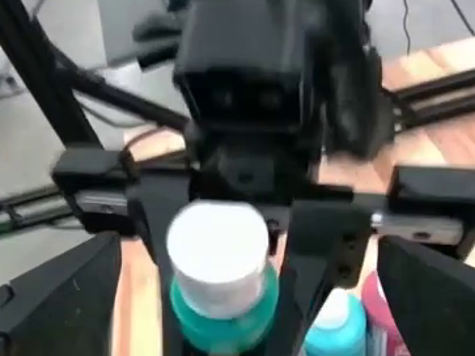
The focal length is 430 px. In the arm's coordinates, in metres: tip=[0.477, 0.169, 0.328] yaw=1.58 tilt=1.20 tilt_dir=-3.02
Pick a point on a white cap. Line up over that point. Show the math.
White cap: at (217, 253)
Where the gripper would land: (252, 252)
Error right in the picture ≈ -0.008 m
Error up in the picture ≈ 0.000 m
Picture right, in the arm's axes = (cos(yaw), sin(yaw)) = (cos(1.58), sin(1.58)) = (-0.009, 1.000)
Picture up, in the arm's axes = (-sin(yaw), cos(yaw)) = (-1.000, -0.009)
Move = error right * picture right + error up * picture up = -0.008 * (-0.009, 1.000) + 0.000 * (-1.000, -0.009) = (0.000, -0.008) m
Goal = tip + move = (0.477, 0.169) + (0.000, -0.008) = (0.477, 0.161) m
Distance to move = sqrt(0.000^2 + (-0.008)^2) = 0.008 m
Lined up before the move (within 0.02 m)? 0.008 < 0.02, so yes
